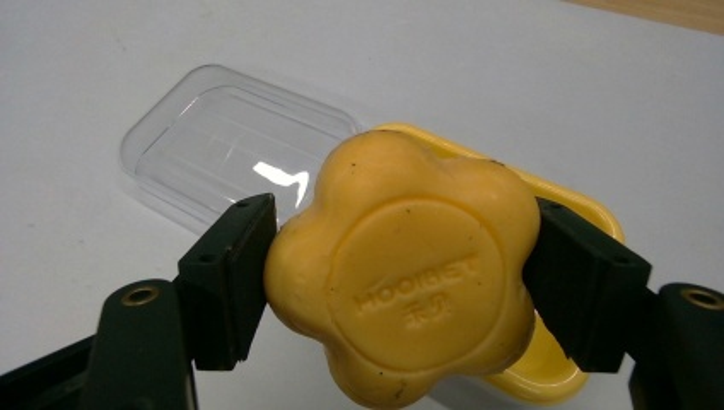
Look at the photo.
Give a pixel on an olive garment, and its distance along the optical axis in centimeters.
I don't see any olive garment in this image.

